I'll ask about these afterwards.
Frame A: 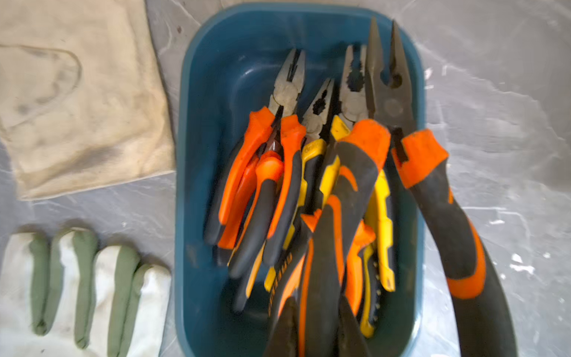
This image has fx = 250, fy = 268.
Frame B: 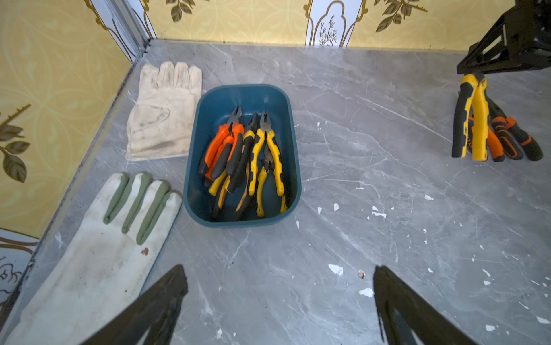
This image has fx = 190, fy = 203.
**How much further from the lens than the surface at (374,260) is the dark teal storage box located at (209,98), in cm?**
Relative to the surface at (374,260), the dark teal storage box located at (209,98) is further back by 6.5 cm.

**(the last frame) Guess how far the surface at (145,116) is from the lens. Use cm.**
Looking through the camera, the surface at (145,116) is about 39.3 cm away.

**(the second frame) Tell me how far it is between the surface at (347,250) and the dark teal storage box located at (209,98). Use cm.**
Measured in 3D, the distance from the surface at (347,250) to the dark teal storage box located at (209,98) is 33.9 cm.

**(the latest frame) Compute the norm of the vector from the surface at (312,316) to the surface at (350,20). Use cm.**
The 3D distance between the surface at (312,316) and the surface at (350,20) comes to 62.2 cm.

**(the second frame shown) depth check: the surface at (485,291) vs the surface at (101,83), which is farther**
Checking the surface at (485,291) against the surface at (101,83), the farther from the camera turns out to be the surface at (101,83).

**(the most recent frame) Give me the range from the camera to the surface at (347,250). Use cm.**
The estimated depth of the surface at (347,250) from the camera is 29.6 cm.

